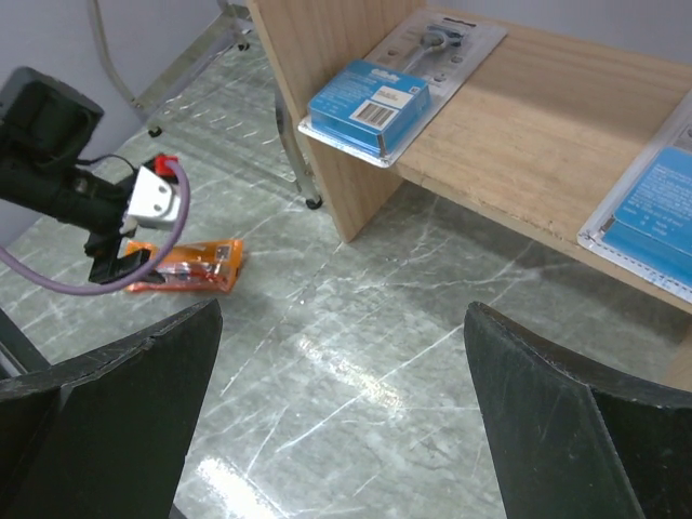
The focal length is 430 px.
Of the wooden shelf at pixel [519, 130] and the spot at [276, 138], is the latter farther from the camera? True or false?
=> true
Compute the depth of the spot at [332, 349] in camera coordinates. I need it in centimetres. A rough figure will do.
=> 50
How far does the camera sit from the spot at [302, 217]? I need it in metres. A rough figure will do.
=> 0.61
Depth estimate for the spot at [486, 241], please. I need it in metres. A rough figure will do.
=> 0.53
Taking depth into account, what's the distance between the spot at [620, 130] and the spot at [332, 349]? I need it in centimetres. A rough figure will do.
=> 35
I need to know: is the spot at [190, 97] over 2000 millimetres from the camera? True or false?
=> false
